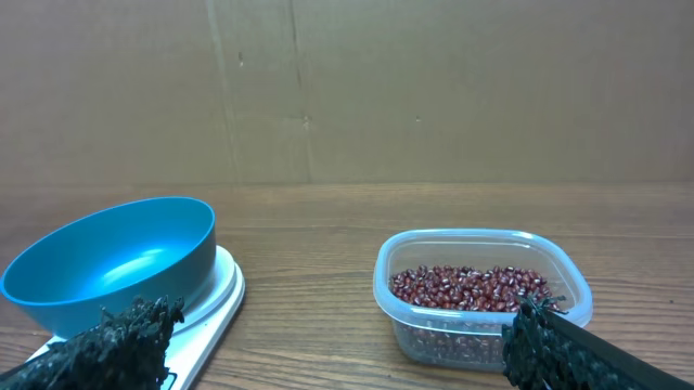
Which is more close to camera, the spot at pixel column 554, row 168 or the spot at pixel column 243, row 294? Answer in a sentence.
Comparing the spot at pixel column 554, row 168 with the spot at pixel column 243, row 294, the nearer to the camera is the spot at pixel column 243, row 294.

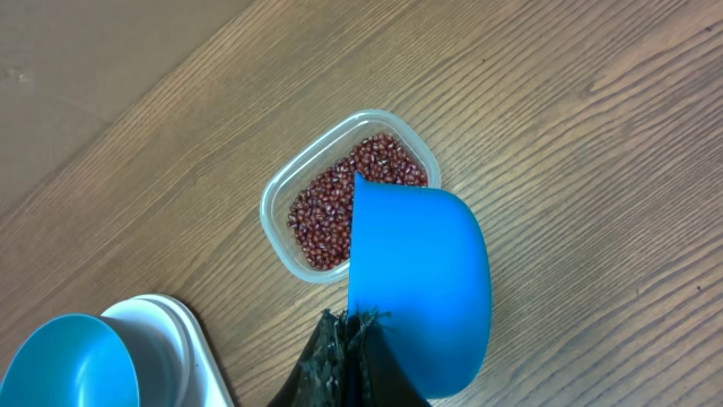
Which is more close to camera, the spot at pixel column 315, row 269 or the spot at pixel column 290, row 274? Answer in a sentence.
Comparing the spot at pixel column 315, row 269 with the spot at pixel column 290, row 274, the nearer to the camera is the spot at pixel column 315, row 269.

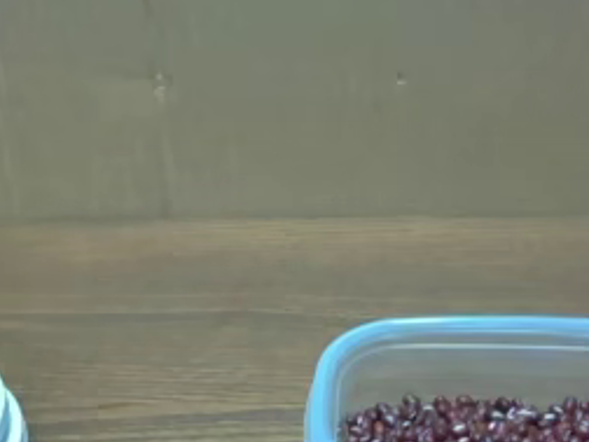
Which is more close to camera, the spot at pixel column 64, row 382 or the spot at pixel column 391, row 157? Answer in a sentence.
Comparing the spot at pixel column 64, row 382 with the spot at pixel column 391, row 157, the nearer to the camera is the spot at pixel column 64, row 382.

